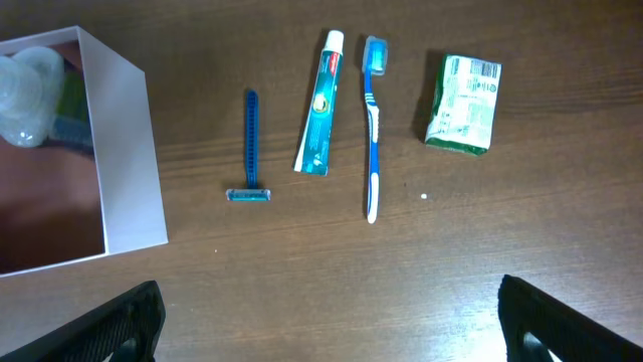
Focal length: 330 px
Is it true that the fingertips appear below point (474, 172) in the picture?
yes
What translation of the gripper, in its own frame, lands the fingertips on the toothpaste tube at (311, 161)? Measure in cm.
left by 0.9 cm, down by 4.9 cm, forward by 23.7 cm
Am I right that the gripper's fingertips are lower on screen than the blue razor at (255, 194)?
yes
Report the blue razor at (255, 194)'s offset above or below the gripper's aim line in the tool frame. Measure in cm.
down by 7.8 cm
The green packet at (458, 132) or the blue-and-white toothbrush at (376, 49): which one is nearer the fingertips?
the green packet
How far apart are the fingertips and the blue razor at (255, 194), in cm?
about 24.2 cm
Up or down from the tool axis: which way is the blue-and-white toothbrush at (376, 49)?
up
